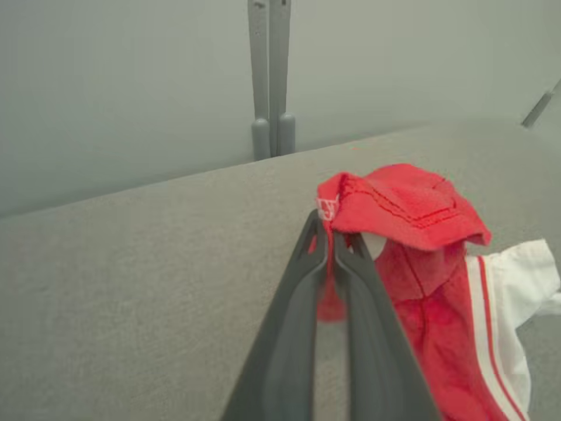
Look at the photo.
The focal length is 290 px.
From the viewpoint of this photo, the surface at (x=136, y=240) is 313 mm away.
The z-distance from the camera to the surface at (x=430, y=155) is 432 mm.
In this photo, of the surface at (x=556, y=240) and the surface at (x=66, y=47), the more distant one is the surface at (x=66, y=47).
